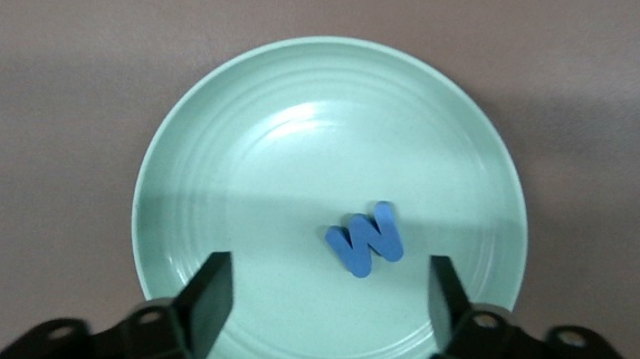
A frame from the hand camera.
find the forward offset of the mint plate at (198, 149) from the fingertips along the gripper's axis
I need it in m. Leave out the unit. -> 0.072
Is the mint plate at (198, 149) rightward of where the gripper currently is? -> No.
